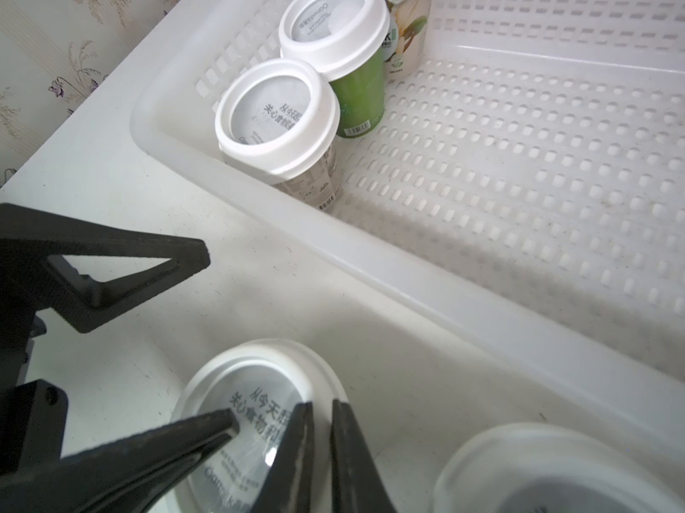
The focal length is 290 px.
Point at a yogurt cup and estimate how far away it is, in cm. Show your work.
Pixel: (278, 111)
Endpoints: (224, 93), (333, 146)
Size in the image = sqrt((333 - 224)**2 + (146 - 93)**2) = 121 px
True size ~ 7.2 cm
Distance = focal length * true size / size in the image = 290 * 7.2 / 121 = 17.3 cm
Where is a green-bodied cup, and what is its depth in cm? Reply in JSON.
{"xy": [358, 88], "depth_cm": 19.7}
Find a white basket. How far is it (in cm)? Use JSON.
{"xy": [538, 172], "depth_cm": 19.0}
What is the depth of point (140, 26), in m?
0.490
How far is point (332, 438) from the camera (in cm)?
8.1
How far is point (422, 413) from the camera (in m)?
0.156
